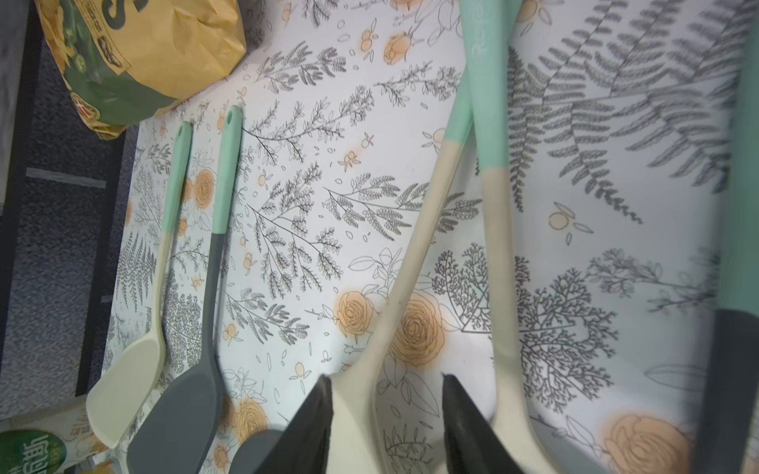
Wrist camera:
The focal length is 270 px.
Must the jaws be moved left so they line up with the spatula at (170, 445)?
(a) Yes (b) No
(a) Yes

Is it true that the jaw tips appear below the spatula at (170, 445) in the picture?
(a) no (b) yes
(a) no

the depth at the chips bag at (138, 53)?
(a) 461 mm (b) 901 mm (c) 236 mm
(c) 236 mm

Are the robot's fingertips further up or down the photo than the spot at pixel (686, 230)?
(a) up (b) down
(b) down

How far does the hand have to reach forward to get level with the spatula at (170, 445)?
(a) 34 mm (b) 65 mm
(b) 65 mm

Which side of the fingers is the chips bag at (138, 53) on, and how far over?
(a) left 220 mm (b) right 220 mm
(a) left 220 mm

